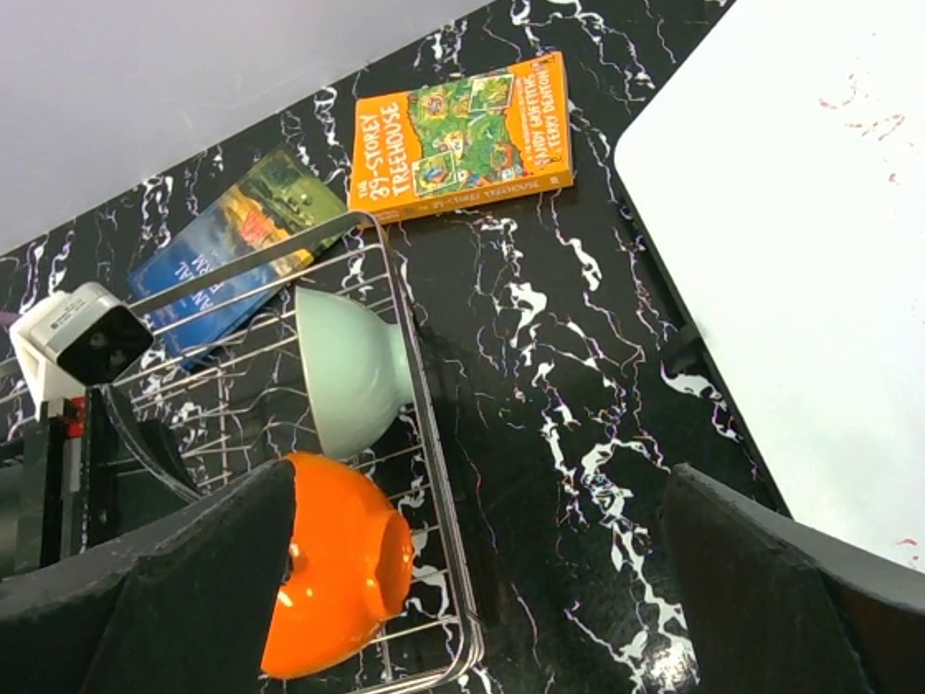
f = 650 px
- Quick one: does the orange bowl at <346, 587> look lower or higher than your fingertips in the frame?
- lower
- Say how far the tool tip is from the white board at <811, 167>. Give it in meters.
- about 0.328 m
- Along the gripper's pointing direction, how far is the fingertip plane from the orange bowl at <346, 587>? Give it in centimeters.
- about 4.3 cm
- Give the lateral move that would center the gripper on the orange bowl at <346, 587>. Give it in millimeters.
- left 59 mm
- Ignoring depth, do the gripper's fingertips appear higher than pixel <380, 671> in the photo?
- yes
